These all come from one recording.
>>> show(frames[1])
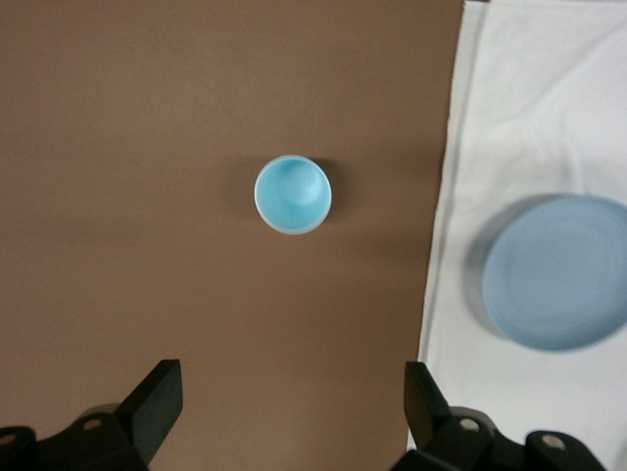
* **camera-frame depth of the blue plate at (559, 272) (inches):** 18.1
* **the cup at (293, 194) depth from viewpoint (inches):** 17.0
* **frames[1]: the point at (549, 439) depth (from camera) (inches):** 3.8
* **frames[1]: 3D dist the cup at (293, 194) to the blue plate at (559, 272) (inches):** 13.3
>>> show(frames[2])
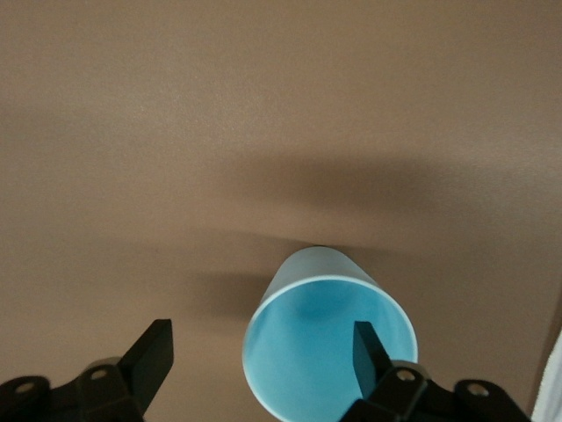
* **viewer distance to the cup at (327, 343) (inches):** 8.1
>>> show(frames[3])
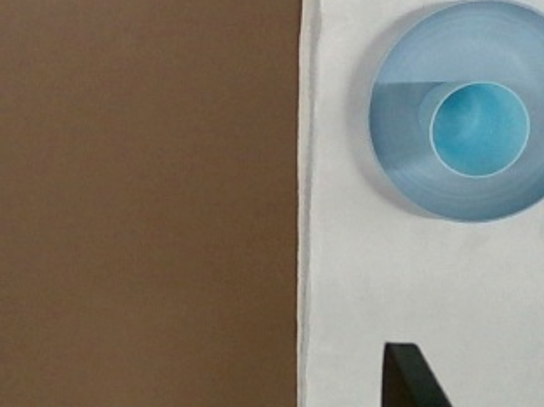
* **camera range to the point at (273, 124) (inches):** 23.9
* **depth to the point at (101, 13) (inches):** 22.5
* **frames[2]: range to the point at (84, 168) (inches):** 8.4
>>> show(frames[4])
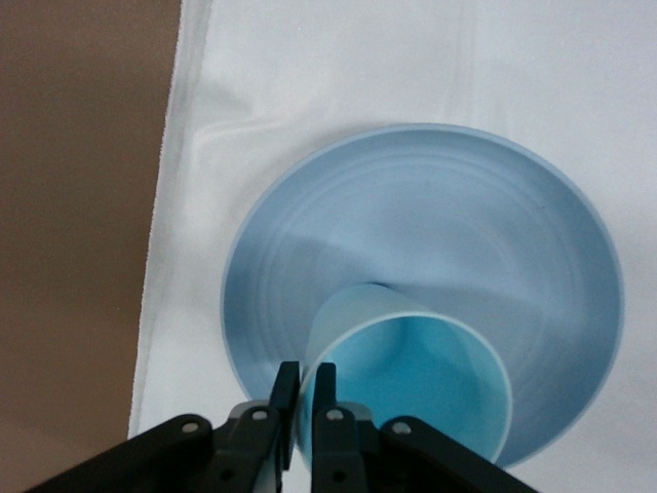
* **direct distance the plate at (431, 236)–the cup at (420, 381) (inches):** 2.9
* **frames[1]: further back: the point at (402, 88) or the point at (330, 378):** point at (330, 378)
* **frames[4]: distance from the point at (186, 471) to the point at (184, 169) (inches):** 6.1
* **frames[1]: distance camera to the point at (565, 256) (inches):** 17.9
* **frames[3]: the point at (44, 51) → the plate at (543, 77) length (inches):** 17.5
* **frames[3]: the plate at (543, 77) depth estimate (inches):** 23.9
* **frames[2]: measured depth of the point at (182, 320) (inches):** 9.1
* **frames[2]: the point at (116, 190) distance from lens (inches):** 8.5
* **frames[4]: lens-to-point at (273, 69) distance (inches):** 7.7
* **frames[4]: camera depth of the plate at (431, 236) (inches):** 8.1
